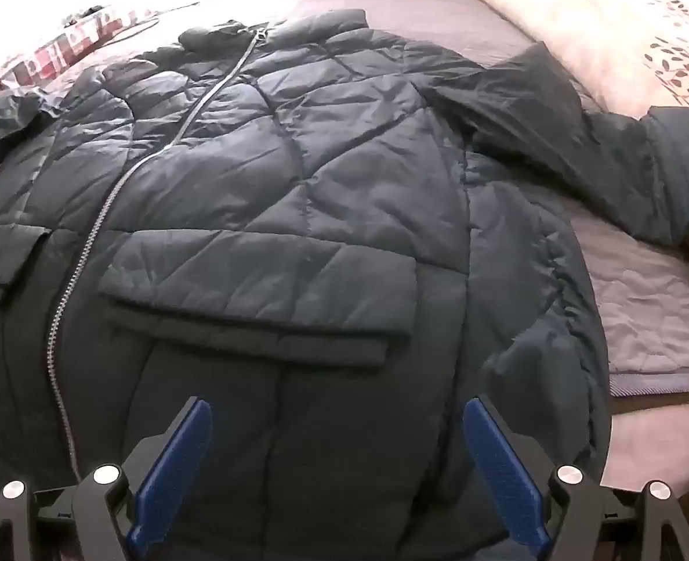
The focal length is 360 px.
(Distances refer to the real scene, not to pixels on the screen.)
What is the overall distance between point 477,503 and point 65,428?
0.566 feet

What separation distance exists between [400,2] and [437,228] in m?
0.708

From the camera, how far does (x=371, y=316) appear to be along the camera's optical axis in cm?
12.6

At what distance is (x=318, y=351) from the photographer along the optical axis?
0.123 meters

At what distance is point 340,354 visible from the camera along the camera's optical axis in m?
0.123

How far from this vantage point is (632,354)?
0.149 m

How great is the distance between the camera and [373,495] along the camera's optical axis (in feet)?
0.373

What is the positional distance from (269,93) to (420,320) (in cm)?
22.3

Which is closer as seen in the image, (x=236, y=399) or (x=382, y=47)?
(x=236, y=399)

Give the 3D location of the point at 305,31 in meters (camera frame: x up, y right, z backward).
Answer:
(0.277, -0.041, -0.325)

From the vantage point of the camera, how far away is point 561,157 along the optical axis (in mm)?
201

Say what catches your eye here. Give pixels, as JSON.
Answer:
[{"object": "grey quilted cover", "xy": [647, 312]}, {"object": "beige leaf-print blanket", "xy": [688, 56]}]

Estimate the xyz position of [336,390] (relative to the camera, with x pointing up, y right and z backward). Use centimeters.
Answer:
(-3.9, -0.3, -12.3)

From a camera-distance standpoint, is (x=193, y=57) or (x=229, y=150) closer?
(x=229, y=150)

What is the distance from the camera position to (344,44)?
312 mm

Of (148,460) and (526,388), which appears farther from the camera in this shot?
(526,388)

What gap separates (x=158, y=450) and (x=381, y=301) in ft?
0.295

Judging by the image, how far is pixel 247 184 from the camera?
0.541ft
